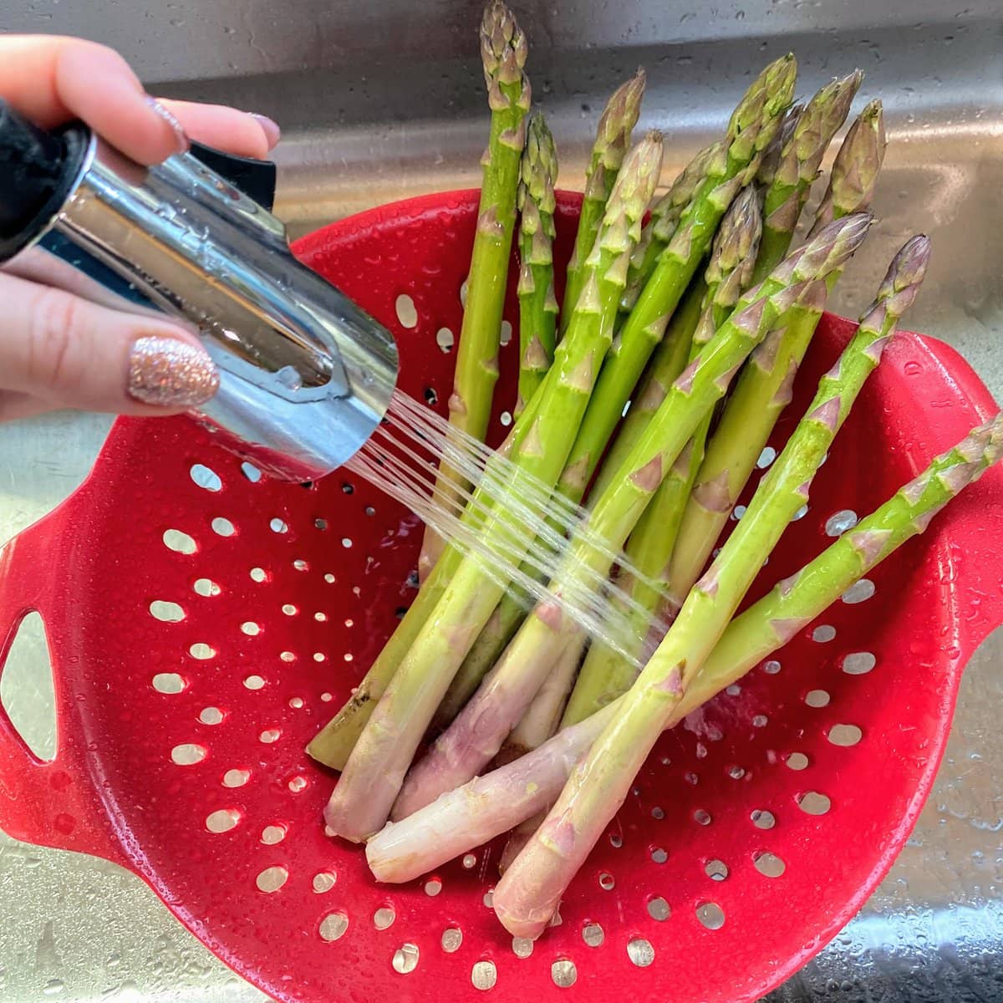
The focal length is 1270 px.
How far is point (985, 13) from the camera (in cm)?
38.6
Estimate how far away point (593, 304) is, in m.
0.30
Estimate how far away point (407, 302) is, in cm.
35.4
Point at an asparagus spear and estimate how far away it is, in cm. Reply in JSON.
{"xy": [470, 575], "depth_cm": 31.0}
